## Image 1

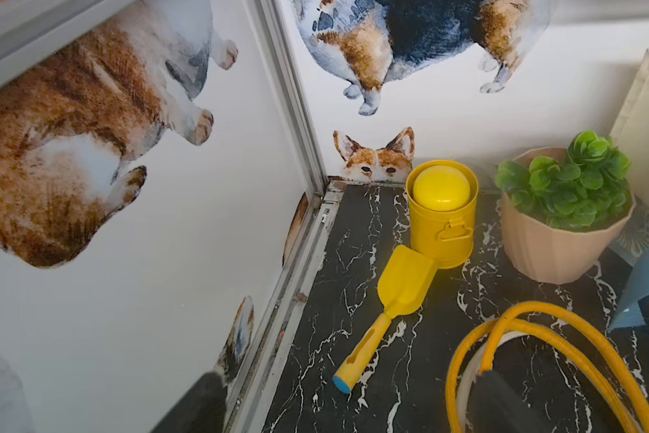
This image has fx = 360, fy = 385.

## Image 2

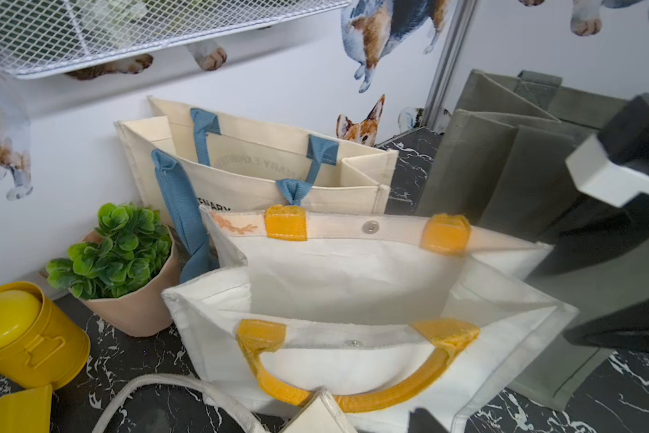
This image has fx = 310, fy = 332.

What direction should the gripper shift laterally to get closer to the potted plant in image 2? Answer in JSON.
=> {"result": "left"}
